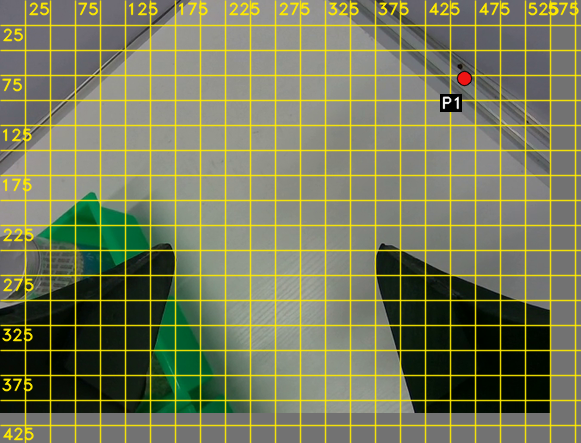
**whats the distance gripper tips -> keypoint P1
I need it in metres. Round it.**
0.38 m

